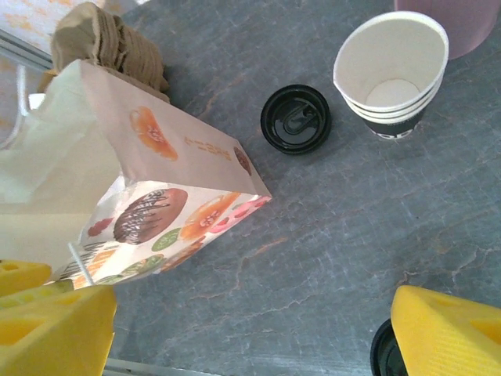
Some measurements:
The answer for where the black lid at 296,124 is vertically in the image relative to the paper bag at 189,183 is up.
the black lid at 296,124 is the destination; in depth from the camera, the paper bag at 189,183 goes farther
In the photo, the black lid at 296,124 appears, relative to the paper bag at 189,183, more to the right.
